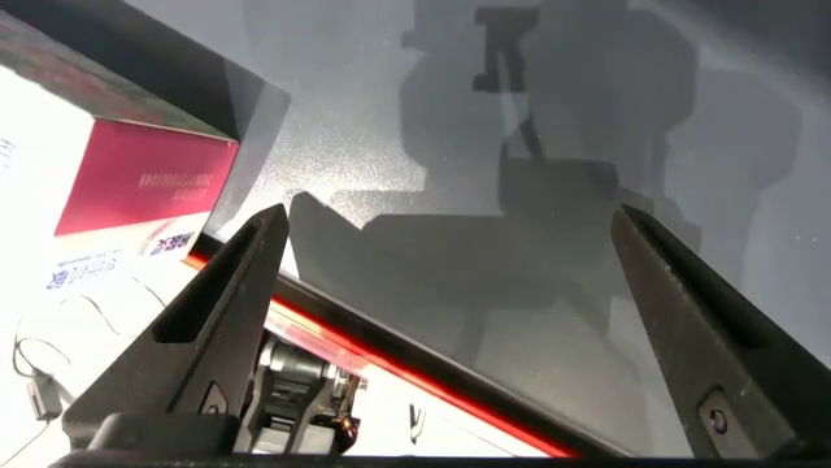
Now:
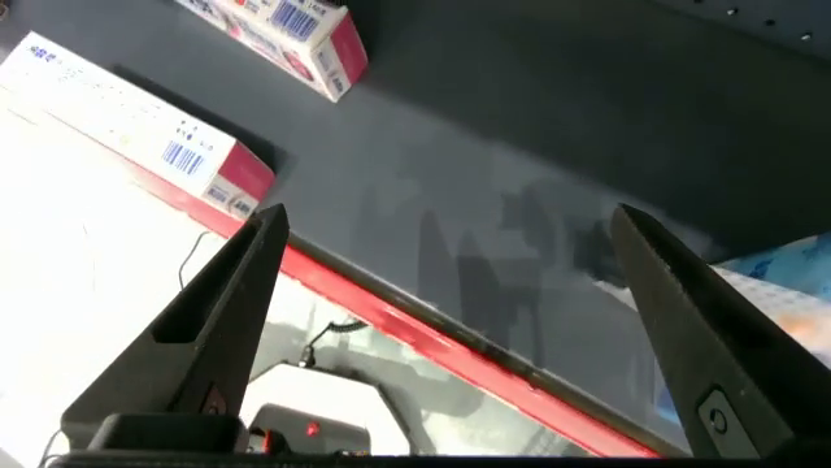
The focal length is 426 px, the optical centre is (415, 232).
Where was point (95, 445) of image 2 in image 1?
on the gripper
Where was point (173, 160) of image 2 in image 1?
out of view
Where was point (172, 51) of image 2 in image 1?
out of view
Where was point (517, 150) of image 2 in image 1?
[768, 59]
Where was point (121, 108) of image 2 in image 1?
out of view
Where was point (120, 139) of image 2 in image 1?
out of view
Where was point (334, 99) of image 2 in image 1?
out of view
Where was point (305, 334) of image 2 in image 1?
hidden
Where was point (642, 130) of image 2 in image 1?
out of view
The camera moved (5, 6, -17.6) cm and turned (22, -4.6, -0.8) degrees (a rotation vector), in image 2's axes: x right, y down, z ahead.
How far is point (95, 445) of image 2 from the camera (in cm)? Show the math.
Match in image 1: it moves with the camera, so can't triangulate
Depth by eye ≈ 5.8 cm
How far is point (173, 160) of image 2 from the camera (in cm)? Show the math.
Match in image 1: out of view, so can't triangulate
Depth by eye ≈ 27.1 cm
